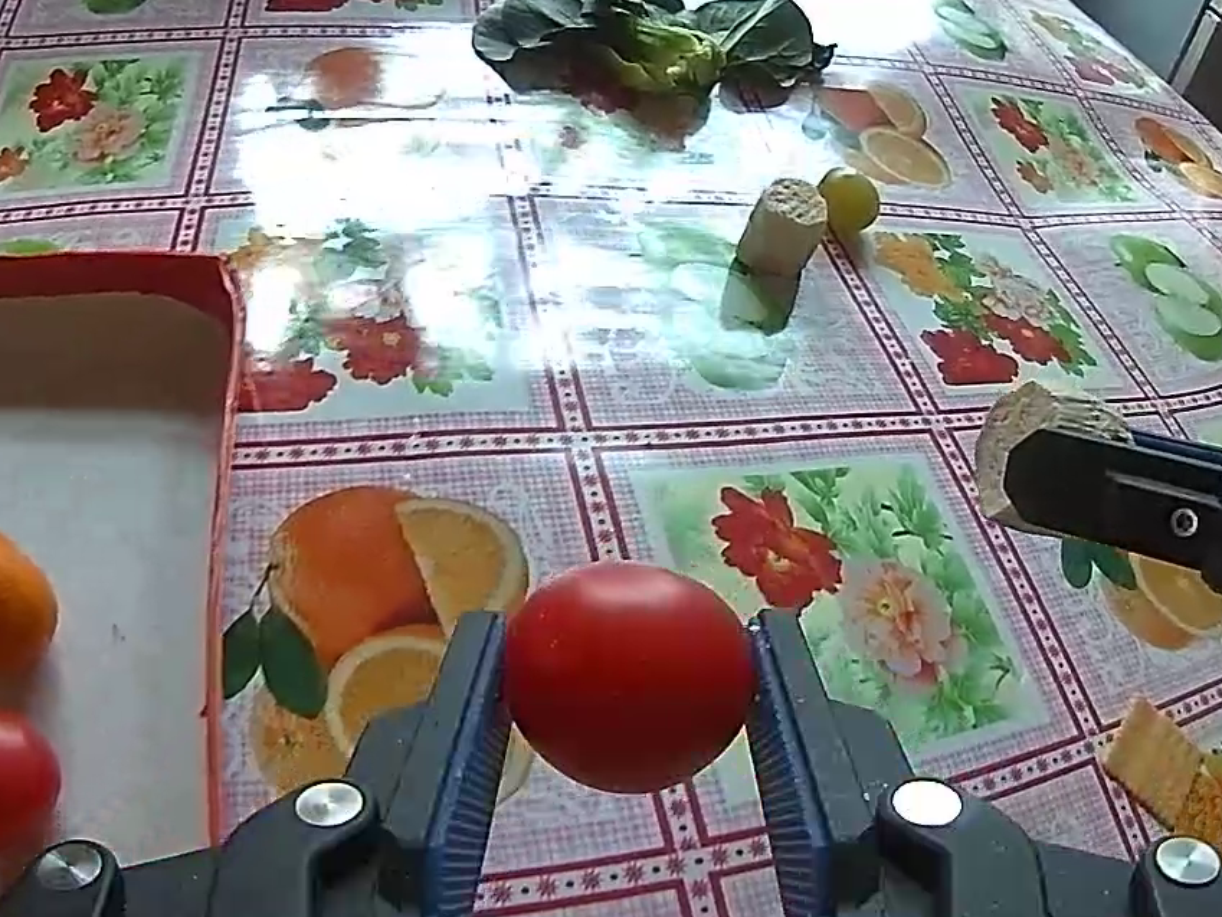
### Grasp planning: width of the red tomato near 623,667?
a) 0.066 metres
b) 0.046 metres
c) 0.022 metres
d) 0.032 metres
d

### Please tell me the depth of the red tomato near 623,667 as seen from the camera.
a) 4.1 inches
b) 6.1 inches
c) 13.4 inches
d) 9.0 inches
a

